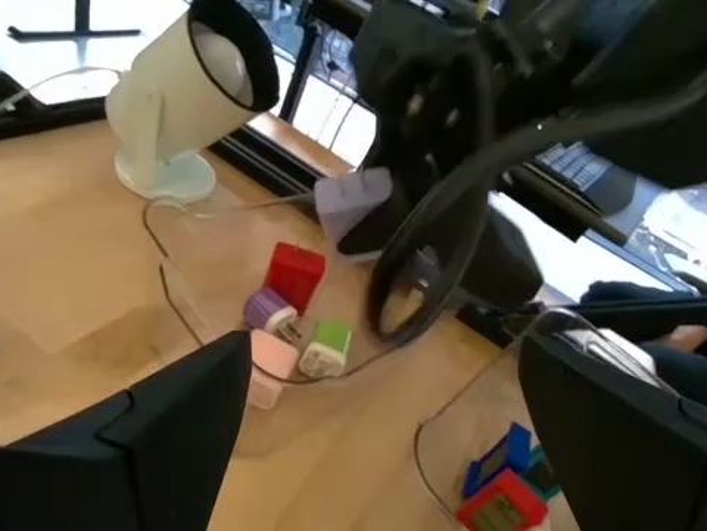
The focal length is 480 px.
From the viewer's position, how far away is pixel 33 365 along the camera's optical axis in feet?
1.010

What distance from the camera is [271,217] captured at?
0.536 metres

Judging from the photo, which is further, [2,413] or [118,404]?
[2,413]

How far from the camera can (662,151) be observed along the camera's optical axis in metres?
0.161

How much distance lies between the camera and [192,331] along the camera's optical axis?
1.247 feet

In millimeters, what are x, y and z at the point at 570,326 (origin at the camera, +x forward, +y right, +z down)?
(457, 206, 58)

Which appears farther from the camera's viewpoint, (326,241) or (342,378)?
(326,241)

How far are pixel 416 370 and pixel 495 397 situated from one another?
85 millimetres

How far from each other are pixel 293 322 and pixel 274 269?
55 mm

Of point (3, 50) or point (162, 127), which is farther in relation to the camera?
point (3, 50)

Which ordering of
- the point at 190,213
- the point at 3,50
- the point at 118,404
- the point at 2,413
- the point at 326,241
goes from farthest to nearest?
the point at 3,50, the point at 326,241, the point at 190,213, the point at 2,413, the point at 118,404

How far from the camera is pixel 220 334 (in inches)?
15.29

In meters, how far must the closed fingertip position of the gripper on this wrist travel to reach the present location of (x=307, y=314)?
0.338

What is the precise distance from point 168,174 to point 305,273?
210mm

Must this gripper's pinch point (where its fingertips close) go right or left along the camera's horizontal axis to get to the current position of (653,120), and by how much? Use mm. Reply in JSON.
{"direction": "right", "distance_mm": 88}

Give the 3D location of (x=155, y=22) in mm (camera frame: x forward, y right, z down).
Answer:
(2949, -1247, -1523)

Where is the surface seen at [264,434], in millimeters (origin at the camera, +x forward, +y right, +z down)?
(338, -64, 121)

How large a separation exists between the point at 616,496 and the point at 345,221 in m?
0.225

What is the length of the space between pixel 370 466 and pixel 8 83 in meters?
0.501

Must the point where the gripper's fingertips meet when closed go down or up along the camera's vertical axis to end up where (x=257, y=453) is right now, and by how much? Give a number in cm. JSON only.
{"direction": "down", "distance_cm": 11.0}

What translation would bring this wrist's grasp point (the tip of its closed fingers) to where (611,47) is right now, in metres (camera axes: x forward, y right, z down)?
(0.045, 0.076, -0.090)

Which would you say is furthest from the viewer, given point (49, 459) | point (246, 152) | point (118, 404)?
point (246, 152)

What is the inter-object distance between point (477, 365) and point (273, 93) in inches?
13.16

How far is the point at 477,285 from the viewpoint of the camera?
0.704 ft

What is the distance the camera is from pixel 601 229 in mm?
731

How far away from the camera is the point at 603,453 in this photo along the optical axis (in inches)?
3.08

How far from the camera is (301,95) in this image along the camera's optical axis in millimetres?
2150
